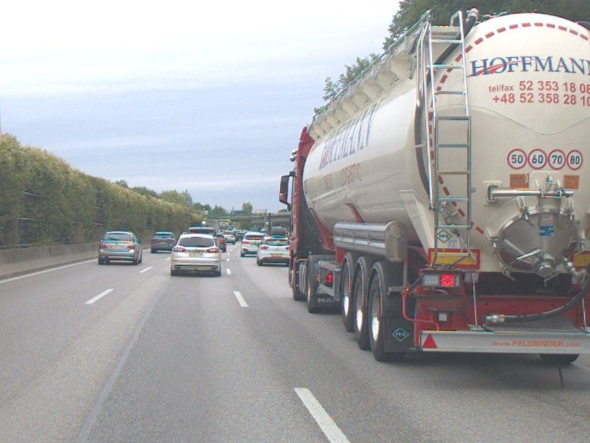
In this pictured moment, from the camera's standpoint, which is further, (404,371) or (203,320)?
(203,320)

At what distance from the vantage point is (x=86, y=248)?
55.6m

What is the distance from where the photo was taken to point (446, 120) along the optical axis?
33.4 feet

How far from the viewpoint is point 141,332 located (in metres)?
16.2

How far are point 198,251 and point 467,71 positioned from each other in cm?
2643

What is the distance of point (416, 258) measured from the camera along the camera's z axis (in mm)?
11419

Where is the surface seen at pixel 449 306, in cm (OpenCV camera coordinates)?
(149, 79, 1035)

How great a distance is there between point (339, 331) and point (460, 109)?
7.39m

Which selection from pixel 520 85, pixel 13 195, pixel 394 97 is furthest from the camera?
pixel 13 195

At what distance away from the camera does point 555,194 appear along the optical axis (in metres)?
9.89

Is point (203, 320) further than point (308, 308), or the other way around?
point (308, 308)

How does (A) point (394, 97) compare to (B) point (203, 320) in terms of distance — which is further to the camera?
(B) point (203, 320)

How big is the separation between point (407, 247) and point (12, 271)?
24.9m

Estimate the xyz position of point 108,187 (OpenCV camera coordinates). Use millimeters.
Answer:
(-12595, -2184, 70215)

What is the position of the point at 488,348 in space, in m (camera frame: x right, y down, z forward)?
(1.80, 1.13, 9.93)

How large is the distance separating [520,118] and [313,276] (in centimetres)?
1162

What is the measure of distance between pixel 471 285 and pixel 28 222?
34619 mm

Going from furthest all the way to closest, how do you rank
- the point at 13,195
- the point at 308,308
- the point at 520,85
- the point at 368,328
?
1. the point at 13,195
2. the point at 308,308
3. the point at 368,328
4. the point at 520,85

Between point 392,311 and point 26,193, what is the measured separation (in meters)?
31.5

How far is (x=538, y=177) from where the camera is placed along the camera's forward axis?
9.91 meters

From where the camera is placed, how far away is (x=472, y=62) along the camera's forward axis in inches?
398

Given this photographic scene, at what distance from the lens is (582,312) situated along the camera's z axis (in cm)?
1062

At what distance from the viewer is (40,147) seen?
149ft
